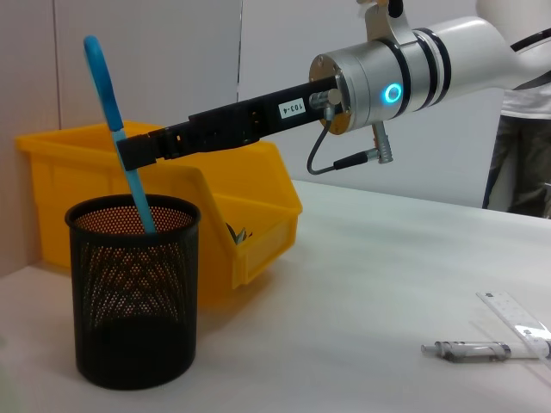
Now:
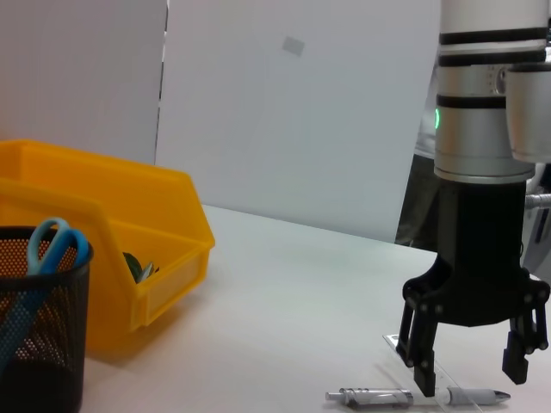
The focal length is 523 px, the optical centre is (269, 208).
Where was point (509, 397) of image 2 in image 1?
out of view
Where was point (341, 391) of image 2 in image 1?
[436, 343]
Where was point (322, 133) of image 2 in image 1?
hidden
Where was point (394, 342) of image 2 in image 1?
[489, 299]
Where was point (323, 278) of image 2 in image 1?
[410, 243]
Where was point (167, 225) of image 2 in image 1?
[257, 194]
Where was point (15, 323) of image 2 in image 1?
[139, 276]
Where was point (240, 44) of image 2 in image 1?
[315, 16]
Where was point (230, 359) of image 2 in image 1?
[325, 316]
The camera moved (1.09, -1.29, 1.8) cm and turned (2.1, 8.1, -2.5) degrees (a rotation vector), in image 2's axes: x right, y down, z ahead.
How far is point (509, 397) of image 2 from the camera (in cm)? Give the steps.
In image 1: out of view, so can't triangulate
Estimated depth ≈ 40.7 cm
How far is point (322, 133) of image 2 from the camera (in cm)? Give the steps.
In image 1: hidden, so can't triangulate
Estimated depth ≈ 78.6 cm
